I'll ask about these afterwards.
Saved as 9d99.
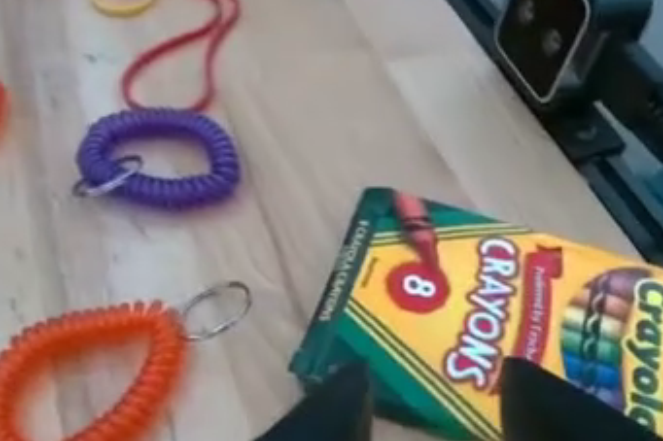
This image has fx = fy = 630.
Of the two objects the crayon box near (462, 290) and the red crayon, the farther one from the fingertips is the red crayon.
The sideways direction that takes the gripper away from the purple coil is right.
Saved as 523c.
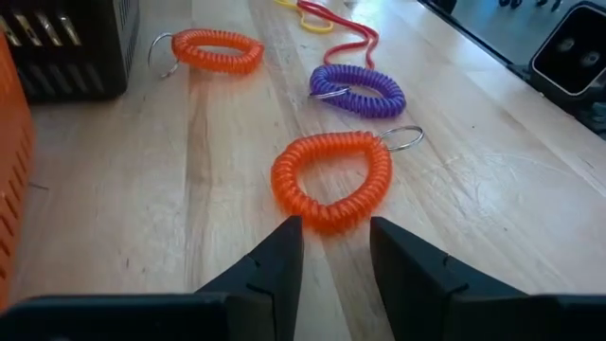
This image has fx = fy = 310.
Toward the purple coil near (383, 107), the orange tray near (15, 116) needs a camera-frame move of 130 mm to the right, 18 mm up and 73 mm forward.
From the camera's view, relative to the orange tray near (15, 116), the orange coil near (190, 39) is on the right.
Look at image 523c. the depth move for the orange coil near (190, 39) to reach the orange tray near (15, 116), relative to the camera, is closer
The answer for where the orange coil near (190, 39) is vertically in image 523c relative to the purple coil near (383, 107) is up.
